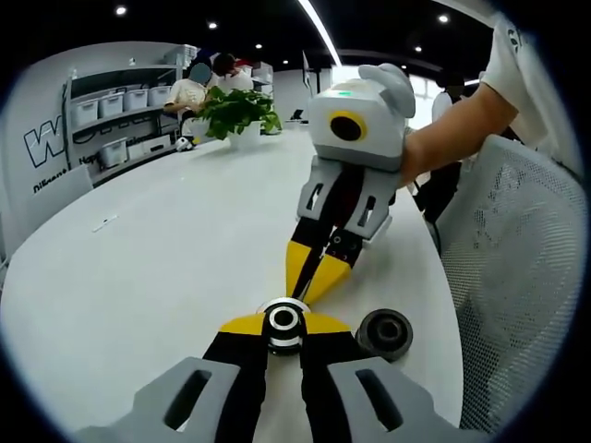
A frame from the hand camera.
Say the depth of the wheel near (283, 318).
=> 12.2 centimeters
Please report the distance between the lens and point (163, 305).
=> 14.6 centimeters
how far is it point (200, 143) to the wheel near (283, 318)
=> 144.2 centimeters
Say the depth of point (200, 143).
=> 121.5 centimeters
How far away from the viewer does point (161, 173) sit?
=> 59.3 centimeters
